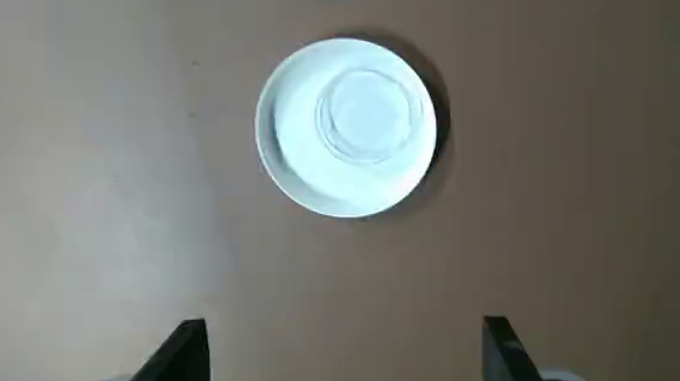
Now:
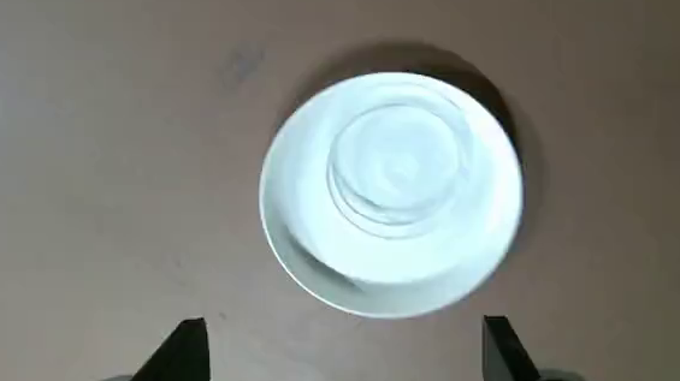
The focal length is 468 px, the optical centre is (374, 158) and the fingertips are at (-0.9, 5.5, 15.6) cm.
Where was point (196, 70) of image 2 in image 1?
out of view
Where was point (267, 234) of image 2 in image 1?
[262, 94]
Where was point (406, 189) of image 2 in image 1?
[357, 132]
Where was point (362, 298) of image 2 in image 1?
[284, 179]
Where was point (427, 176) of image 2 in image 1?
[375, 135]
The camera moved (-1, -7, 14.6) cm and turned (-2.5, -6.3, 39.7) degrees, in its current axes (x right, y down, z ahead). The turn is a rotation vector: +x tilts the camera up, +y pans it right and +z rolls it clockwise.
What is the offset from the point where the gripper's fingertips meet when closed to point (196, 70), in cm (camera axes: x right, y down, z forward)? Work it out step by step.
Match in image 1: out of view, so can't triangulate
Depth by eye ≈ 32.0 cm
Right of the camera ≈ -12.3 cm
Down from the camera ≈ -6.1 cm
From the fingertips = (right, down, depth) − fingertips = (-12.3, -6.1, 32.0) − (-0.9, 5.5, 15.6) = (-11.4, -11.6, 16.4) cm
Between the fingers? no
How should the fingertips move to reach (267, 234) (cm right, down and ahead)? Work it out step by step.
Match in image 1: (262, 94)
Lens distortion: small
Without the rotation = (262, 94) rotated by (2.5, 6.3, -39.7) degrees = (290, 144)
Parallax in y = 144 − 234 = -90 px
Pixels from centre = 144 − 158 = -14 px
Depth = (focal length × move down − pixels from centre × move ahead) / parallax = (468 × (-7) − (-14) × 14.6) / (-90) = (-3276 − (-204.4)) / (-90) = -3071.6 / (-90) = 34.1 cm
Right of the camera = (x − centre x) × depth / focal length = (267 − 374) × 34.1 / 468 = -7.8 cm
Down from the camera = (y − centre y) × depth / focal length = (234 − 158) × 34.1 / 468 = 5.5 cm
From the fingertips = (right, down, depth) − fingertips = (-7.8, 5.5, 34.1) − (-0.9, 5.5, 15.6) = (-6.9, 0.0, 18.5) cm
Between the fingers? no
